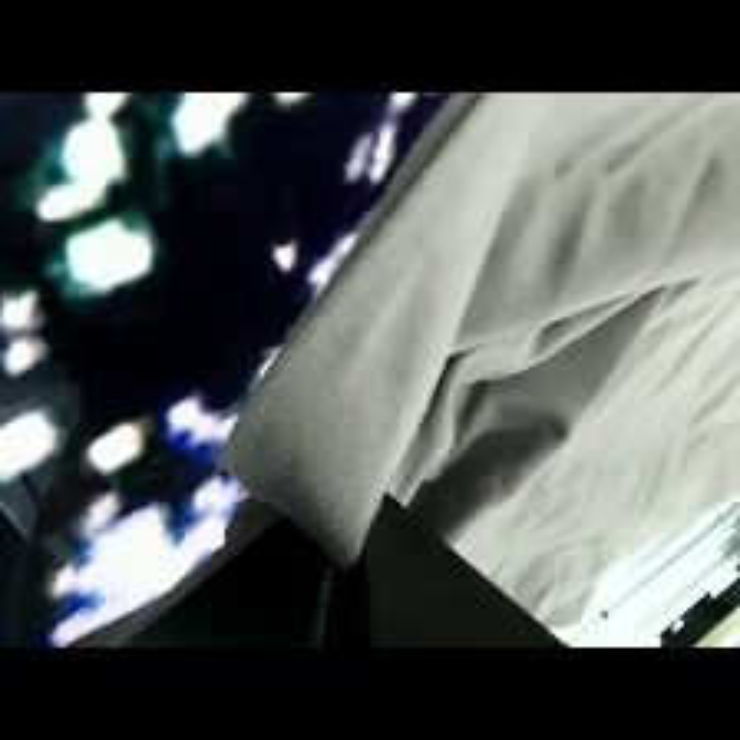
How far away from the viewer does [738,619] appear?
34.34 inches

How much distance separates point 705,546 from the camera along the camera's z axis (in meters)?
0.562

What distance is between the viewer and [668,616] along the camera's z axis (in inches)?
26.29

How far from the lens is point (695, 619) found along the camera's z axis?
2.696ft

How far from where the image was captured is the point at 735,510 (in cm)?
56.7

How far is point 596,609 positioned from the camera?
20.57 inches
